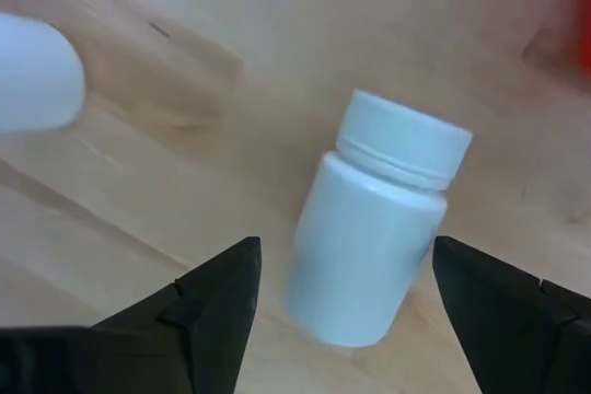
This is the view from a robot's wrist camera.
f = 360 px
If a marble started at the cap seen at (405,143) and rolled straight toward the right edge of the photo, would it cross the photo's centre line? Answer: no
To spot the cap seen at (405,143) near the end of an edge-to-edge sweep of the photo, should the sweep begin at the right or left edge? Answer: left
